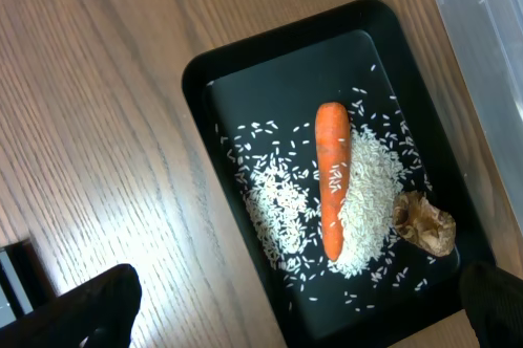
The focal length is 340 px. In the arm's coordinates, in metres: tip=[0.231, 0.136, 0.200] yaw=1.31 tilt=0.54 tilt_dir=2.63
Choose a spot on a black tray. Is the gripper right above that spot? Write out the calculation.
Black tray: at (295, 68)
Where the gripper would land: (265, 212)
Offset right in the image ≈ 0.024 m
Offset up in the image ≈ 0.131 m
Image right, in the arm's axes = (cos(yaw), sin(yaw)) = (cos(1.31), sin(1.31)) = (0.258, 0.966)
Image up, in the arm's axes = (-sin(yaw), cos(yaw)) = (-0.966, 0.258)
Move = offset right × image right + offset up × image up = 0.024 × (0.258, 0.966) + 0.131 × (-0.966, 0.258) = (-0.120, 0.057) m
Target = tip + move = (0.231, 0.136) + (-0.120, 0.057) = (0.111, 0.193) m
Length of the move = √((-0.120)² + 0.057²) = 0.133 m
Lined up (within 0.02 m)? 0.133 ≥ 0.02, so no
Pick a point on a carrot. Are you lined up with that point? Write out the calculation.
Carrot: at (333, 126)
Where the gripper would land: (265, 212)
Offset right in the image ≈ 0.054 m
Offset up in the image ≈ 0.074 m
Image right, in the arm's axes = (cos(yaw), sin(yaw)) = (cos(1.31), sin(1.31)) = (0.258, 0.966)
Image up, in the arm's axes = (-sin(yaw), cos(yaw)) = (-0.966, 0.258)
Move = offset right × image right + offset up × image up = 0.054 × (0.258, 0.966) + 0.074 × (-0.966, 0.258) = (-0.058, 0.071) m
Target = tip + move = (0.231, 0.136) + (-0.058, 0.071) = (0.173, 0.207) m
Length of the move = √((-0.058)² + 0.071²) = 0.092 m
Lined up (within 0.02 m)? 0.092 ≥ 0.02, so no
